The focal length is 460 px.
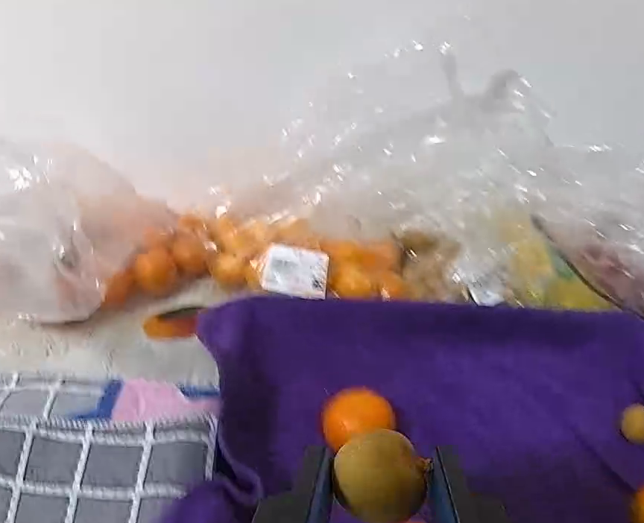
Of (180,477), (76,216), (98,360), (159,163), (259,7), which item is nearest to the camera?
(180,477)

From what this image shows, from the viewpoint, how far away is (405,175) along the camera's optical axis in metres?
0.382

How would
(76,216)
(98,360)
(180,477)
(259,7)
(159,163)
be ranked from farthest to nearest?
(159,163) → (259,7) → (98,360) → (76,216) → (180,477)

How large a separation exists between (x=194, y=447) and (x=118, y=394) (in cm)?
7.4

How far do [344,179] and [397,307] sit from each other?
4.70 inches

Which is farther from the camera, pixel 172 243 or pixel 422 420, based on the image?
pixel 172 243

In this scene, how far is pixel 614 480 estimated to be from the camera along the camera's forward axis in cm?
22.5

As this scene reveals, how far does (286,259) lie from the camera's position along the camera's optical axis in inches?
14.68

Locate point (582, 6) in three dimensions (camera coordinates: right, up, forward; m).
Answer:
(0.238, 0.266, 0.347)

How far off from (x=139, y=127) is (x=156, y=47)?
77 mm

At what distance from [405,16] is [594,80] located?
0.204 meters

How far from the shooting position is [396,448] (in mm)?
104

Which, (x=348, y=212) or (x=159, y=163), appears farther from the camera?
(x=159, y=163)

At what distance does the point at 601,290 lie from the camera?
1.167 feet

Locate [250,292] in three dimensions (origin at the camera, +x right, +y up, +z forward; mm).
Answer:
(-60, -25, 383)

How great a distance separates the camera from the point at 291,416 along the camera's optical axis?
270 mm

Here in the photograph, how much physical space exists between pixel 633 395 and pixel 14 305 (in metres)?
0.499

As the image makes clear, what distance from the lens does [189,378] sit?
0.298 meters

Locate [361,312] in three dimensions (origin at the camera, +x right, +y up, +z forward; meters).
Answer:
(0.028, -0.036, 0.320)

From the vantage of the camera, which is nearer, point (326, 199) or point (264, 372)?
point (264, 372)

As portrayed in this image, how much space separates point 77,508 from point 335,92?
0.327 m

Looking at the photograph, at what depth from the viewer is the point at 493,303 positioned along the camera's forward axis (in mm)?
353

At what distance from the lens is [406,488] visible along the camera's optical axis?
0.323ft
